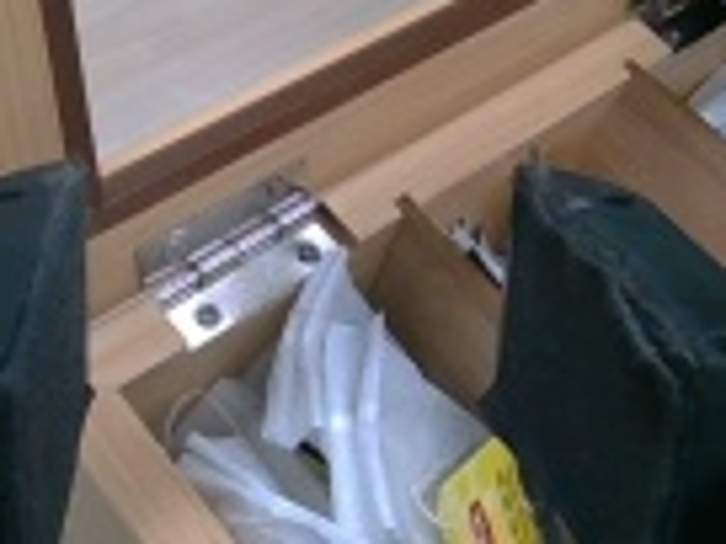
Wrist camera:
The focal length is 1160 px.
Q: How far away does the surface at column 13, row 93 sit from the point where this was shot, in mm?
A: 159 millimetres.
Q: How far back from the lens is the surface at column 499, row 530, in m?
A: 0.208 metres.
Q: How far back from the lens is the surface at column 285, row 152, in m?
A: 0.210 metres.
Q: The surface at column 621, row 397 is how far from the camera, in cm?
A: 8.6 centimetres.
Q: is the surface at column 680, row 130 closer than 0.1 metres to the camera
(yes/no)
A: No.
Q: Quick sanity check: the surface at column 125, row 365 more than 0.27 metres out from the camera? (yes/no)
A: No.
